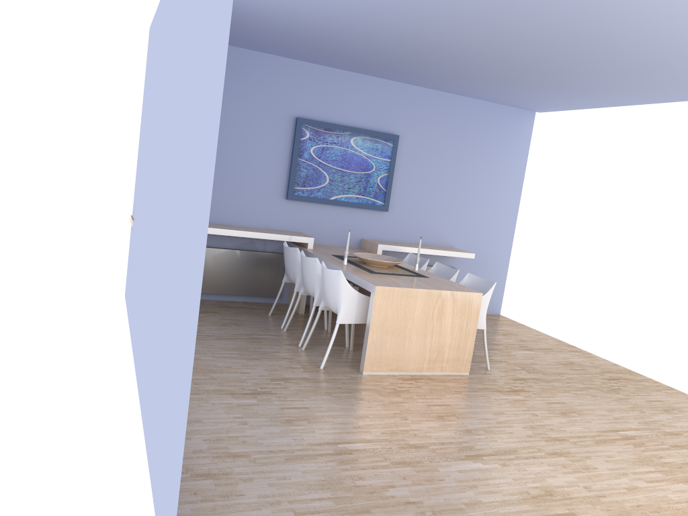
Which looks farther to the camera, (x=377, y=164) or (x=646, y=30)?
(x=377, y=164)

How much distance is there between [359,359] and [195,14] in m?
3.27

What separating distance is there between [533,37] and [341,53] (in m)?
2.06

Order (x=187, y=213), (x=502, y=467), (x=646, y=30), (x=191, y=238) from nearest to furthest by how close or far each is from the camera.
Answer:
1. (x=191, y=238)
2. (x=187, y=213)
3. (x=502, y=467)
4. (x=646, y=30)

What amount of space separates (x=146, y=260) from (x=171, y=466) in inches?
82.1

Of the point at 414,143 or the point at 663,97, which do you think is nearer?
the point at 663,97

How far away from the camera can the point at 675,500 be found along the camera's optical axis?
3.30 meters

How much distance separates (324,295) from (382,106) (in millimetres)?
2922

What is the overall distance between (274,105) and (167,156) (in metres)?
3.41

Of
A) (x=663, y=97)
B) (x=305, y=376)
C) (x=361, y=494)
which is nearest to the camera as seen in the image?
(x=361, y=494)

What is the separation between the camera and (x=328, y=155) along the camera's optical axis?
6.68 metres

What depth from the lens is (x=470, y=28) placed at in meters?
4.32

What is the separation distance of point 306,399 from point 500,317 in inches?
176

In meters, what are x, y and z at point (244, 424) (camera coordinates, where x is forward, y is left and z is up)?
(3.50, 0.59, -0.98)

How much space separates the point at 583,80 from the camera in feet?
18.0

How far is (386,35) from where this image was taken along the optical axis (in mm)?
4849

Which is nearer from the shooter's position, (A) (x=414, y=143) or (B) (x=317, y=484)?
(B) (x=317, y=484)

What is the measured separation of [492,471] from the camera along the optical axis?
3.34m

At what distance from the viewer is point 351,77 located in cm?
670

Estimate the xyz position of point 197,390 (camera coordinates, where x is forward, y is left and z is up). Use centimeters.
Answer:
(391, 96, -87)

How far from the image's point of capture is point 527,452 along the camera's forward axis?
3667mm

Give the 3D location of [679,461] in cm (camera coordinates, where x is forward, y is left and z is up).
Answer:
(386, -218, -132)

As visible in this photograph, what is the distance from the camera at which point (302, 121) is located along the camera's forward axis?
6.50 meters
